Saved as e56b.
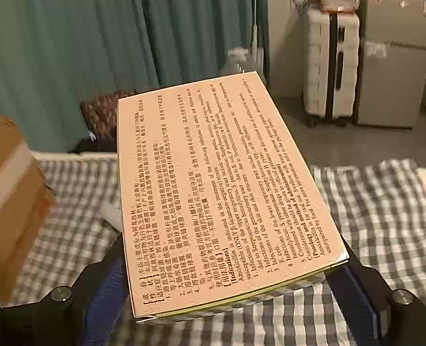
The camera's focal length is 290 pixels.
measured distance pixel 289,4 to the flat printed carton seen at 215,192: 176 centimeters
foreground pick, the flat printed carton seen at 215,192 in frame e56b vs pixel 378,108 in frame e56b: the flat printed carton seen at 215,192 in frame e56b
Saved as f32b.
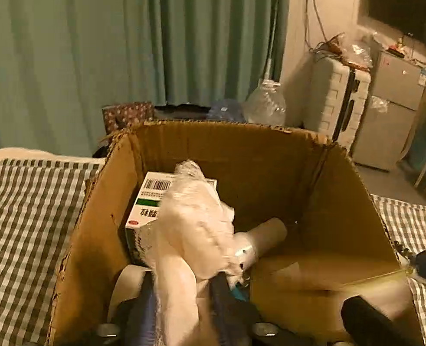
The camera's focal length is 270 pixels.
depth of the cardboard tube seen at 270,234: 29 centimeters
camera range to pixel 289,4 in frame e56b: 146 centimeters
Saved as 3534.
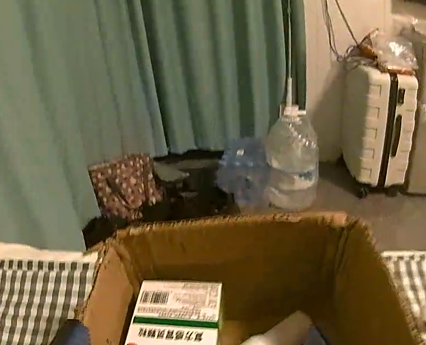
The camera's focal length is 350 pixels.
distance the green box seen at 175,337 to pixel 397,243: 134 centimeters
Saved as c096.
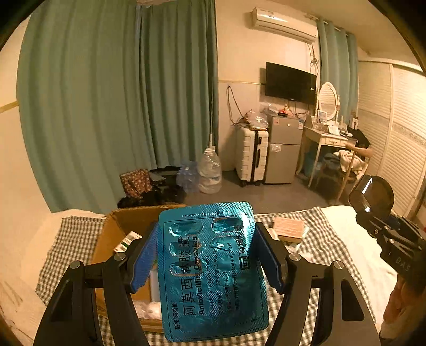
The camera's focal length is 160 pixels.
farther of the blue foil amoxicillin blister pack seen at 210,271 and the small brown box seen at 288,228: the small brown box
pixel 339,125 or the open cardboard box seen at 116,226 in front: the open cardboard box seen at 116,226
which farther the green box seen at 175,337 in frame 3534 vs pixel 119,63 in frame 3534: pixel 119,63 in frame 3534
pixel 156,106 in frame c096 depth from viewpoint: 176 centimeters
